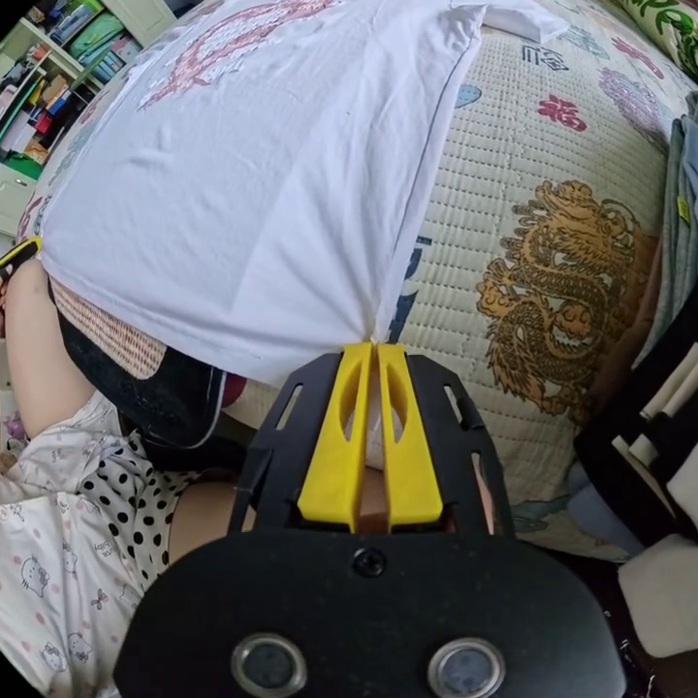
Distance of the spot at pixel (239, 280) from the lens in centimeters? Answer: 26.2 centimetres from the camera.
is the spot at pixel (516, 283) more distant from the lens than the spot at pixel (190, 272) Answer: no
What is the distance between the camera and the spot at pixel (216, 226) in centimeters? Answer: Maybe 26.8 centimetres.
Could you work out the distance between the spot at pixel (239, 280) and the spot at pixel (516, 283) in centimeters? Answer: The distance is about 27.5 centimetres.
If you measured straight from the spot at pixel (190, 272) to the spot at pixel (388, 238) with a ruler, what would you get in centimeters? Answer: Close to 21.7 centimetres.
